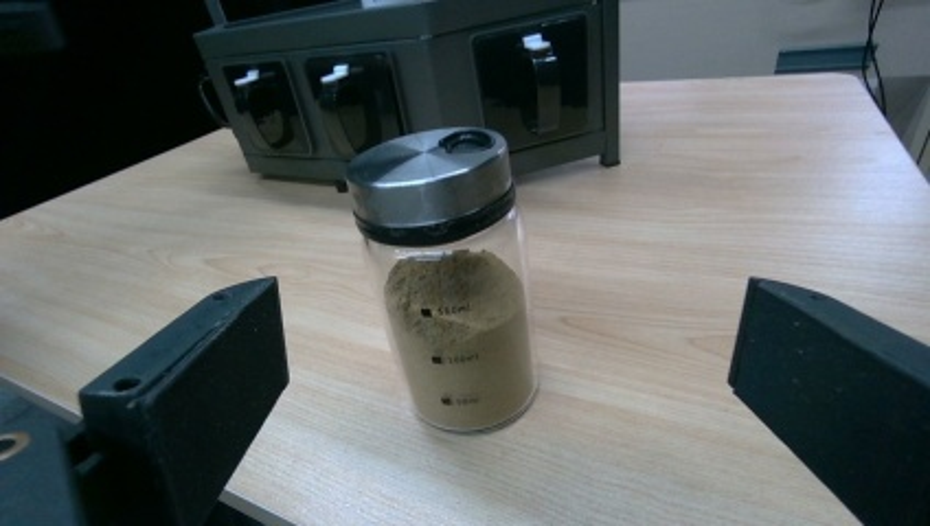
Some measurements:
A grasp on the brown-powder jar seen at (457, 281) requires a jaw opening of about 5.0 cm.
